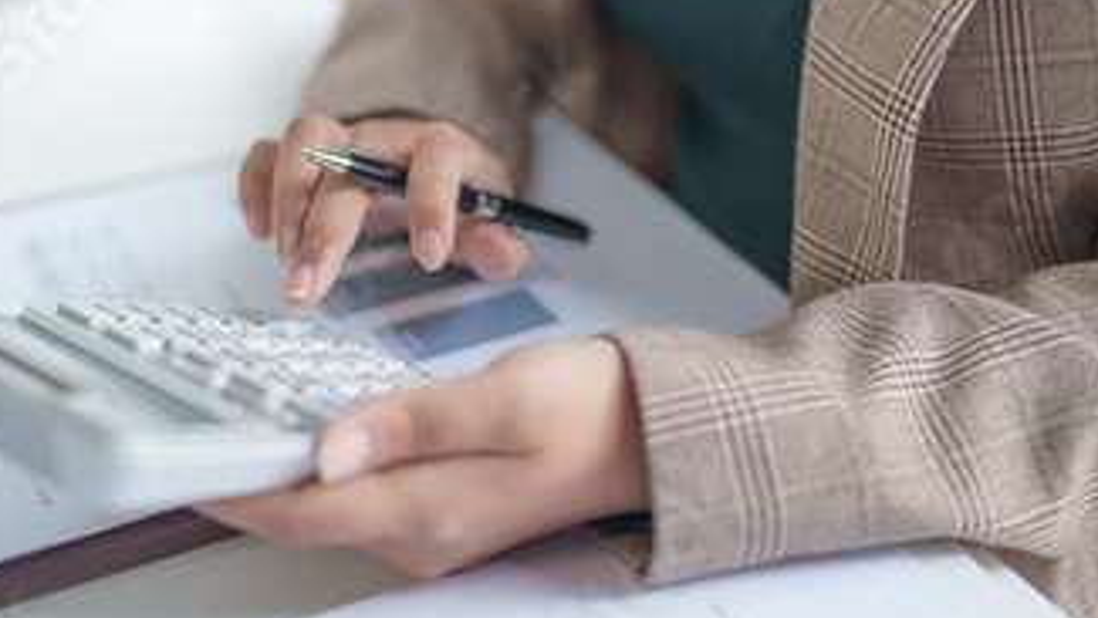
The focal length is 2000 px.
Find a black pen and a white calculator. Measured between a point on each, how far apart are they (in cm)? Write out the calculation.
Black pen: at (464, 204), depth ≈ 76.1 cm
White calculator: at (130, 390), depth ≈ 57.7 cm
Offset across the image ≈ 11.1 cm
Depth offset = 76.1 - 57.7 = 18.4 cm
Straight-line distance = √(offset across the image² + depth offset²) = √(11.1² + 18.4²) = 21.5 cm
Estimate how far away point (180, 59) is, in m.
0.975
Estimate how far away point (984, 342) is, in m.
0.650
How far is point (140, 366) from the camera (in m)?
0.587
